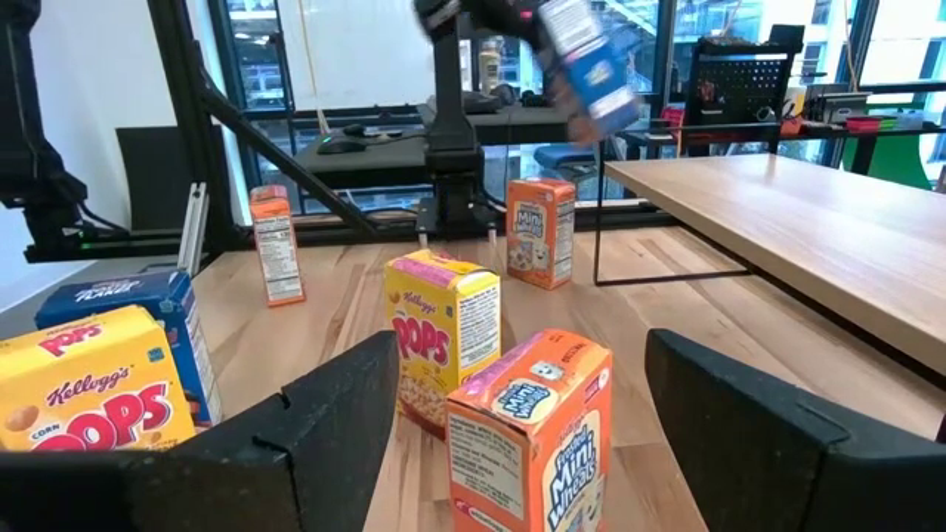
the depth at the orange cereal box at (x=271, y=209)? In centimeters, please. 51.3 cm
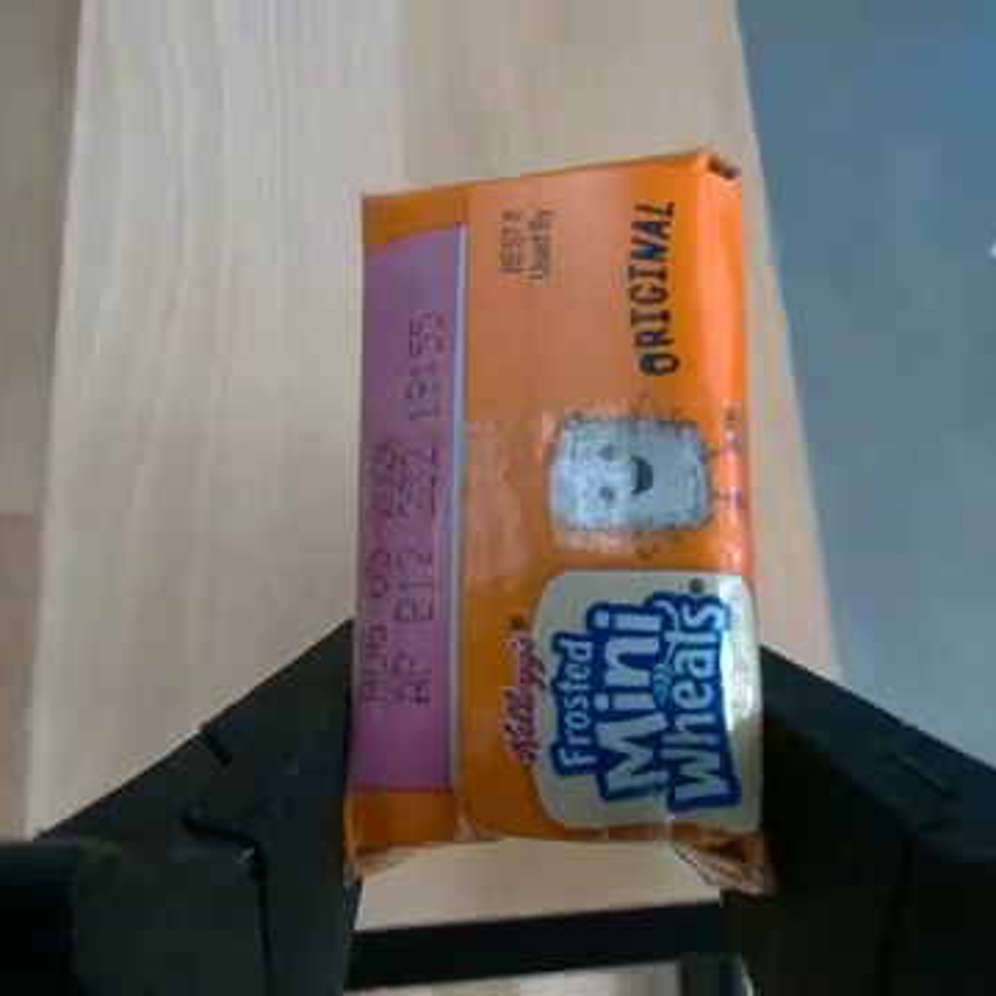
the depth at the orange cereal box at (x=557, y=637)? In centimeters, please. 8.1 cm
